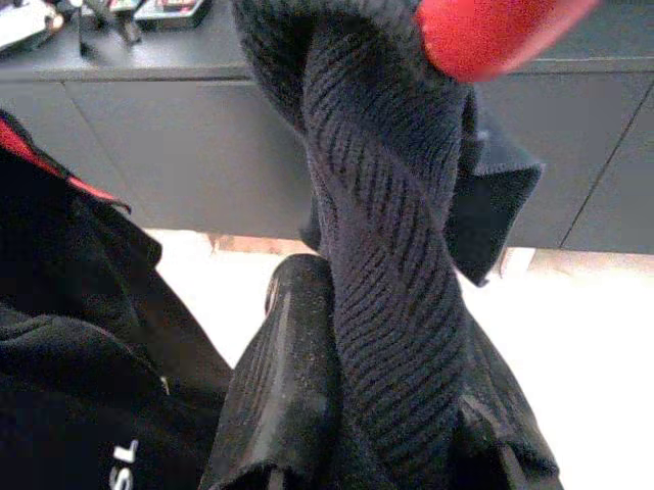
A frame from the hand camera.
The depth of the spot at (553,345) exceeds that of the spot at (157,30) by 23 cm.
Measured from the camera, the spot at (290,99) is 6 cm away.
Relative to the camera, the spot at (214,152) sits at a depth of 64 cm.
